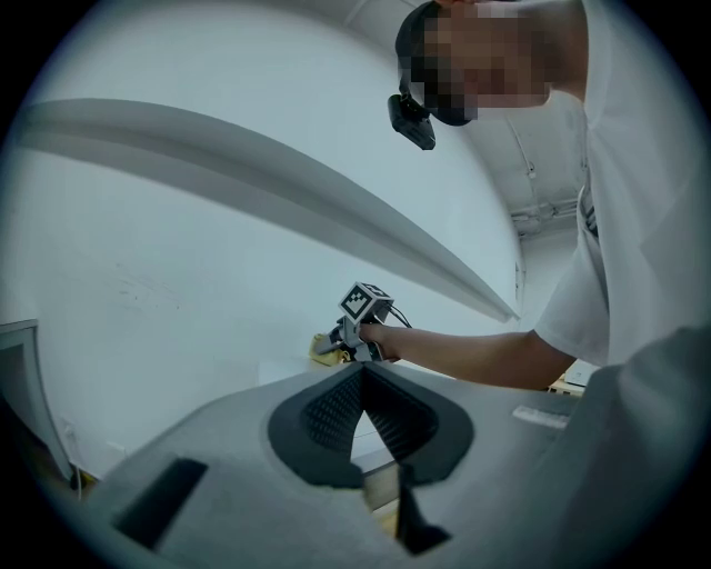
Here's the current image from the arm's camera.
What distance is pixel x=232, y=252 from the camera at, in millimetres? 421
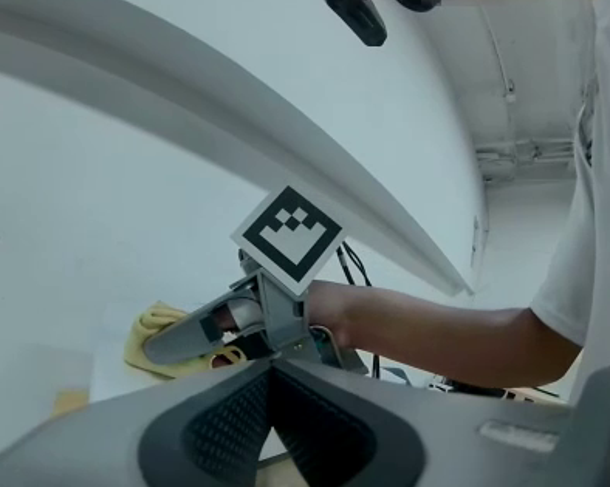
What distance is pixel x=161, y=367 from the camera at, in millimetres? 162
